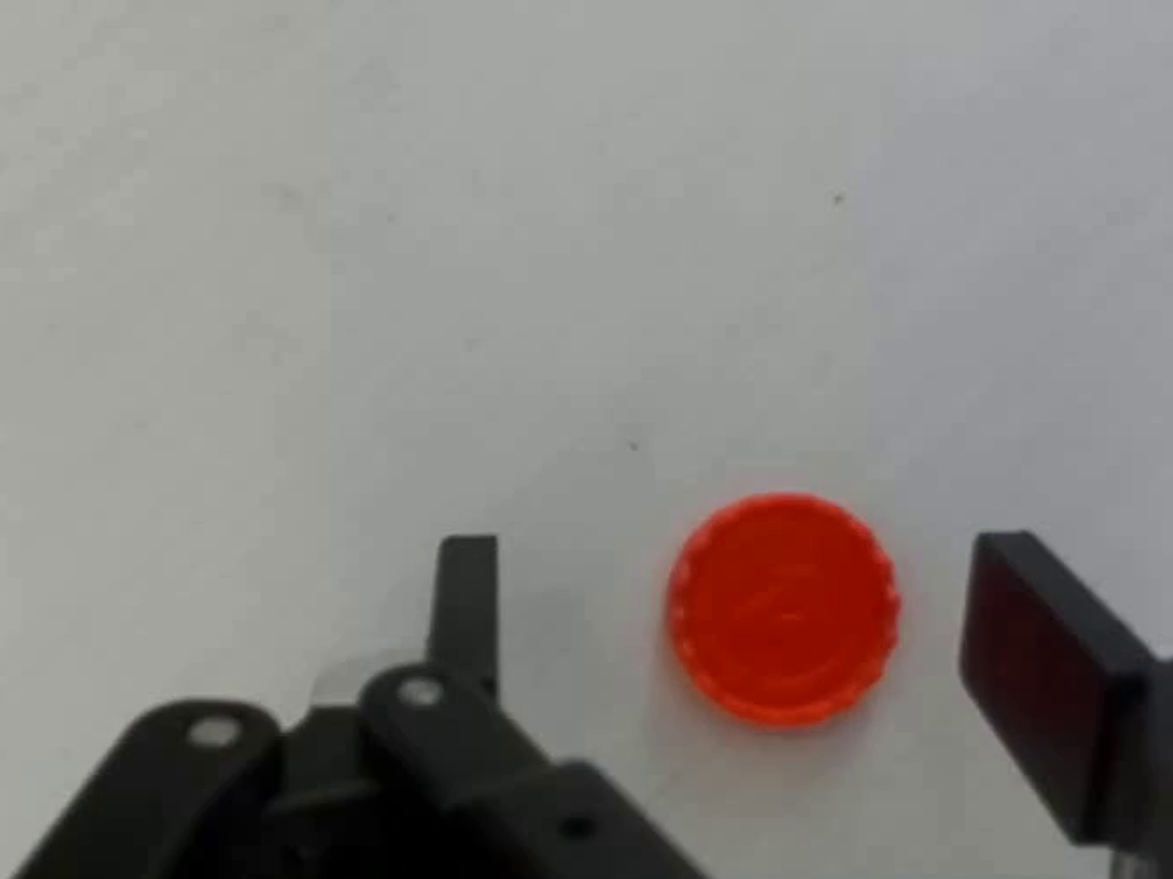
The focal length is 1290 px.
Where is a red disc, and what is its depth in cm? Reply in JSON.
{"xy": [782, 610], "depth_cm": 17.8}
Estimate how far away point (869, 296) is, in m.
0.181
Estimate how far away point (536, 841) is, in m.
0.093
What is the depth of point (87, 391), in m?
0.171
